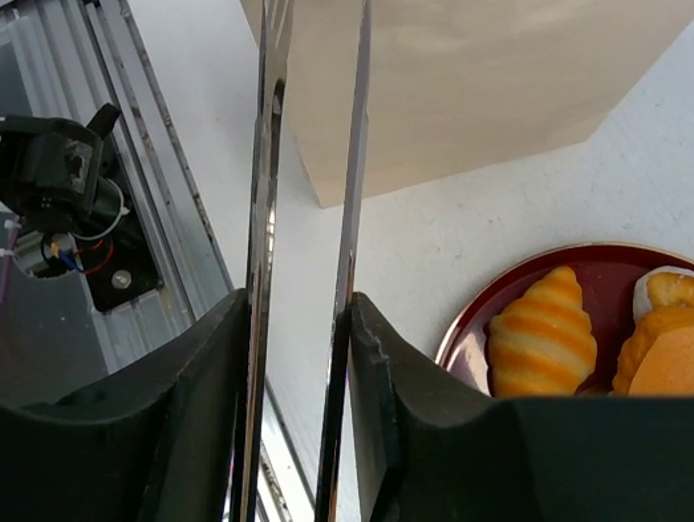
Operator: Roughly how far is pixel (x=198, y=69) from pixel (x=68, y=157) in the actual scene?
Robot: 21.0 cm
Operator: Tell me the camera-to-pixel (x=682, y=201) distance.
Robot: 47.6 cm
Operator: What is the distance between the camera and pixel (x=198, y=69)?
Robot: 55.3 cm
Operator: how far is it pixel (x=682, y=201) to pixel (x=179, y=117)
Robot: 49.4 cm
